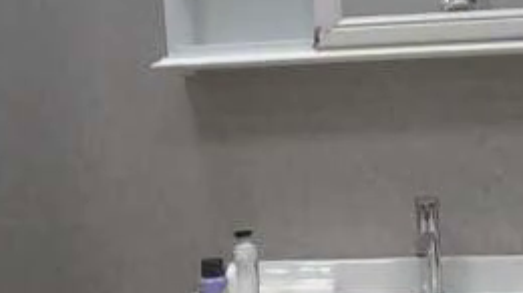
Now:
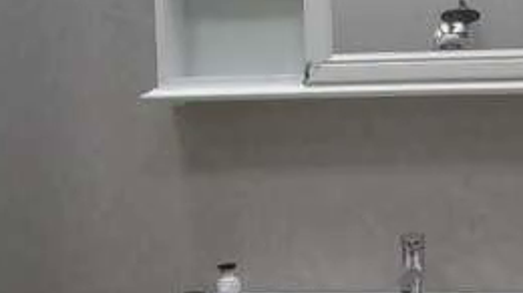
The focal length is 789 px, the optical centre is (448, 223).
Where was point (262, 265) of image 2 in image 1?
[278, 232]
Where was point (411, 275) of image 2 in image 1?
[426, 239]
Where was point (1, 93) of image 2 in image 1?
[11, 66]
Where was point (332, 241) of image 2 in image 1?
[346, 207]
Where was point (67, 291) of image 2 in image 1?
[84, 263]
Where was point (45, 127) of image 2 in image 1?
[56, 99]
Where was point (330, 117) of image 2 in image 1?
[341, 82]
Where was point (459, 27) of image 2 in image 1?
out of view
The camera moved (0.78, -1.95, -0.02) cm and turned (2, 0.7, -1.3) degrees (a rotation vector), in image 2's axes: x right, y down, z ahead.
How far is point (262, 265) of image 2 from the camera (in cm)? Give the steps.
In image 1: (278, 232)
Lens distortion: small
Without the rotation = (278, 232) rotated by (-2, -0.7, 1.3) degrees = (267, 256)
Parallax in y = 256 - 265 = -9 px, too small to triangulate
Depth by eye ≈ 152.0 cm
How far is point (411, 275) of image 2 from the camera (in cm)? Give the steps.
In image 1: (426, 239)
Lens distortion: small
Without the rotation = (426, 239) rotated by (-2, -0.7, 1.3) degrees = (416, 266)
Parallax in y = 266 - 275 = -9 px, too small to triangulate
Depth by eye ≈ 140.0 cm
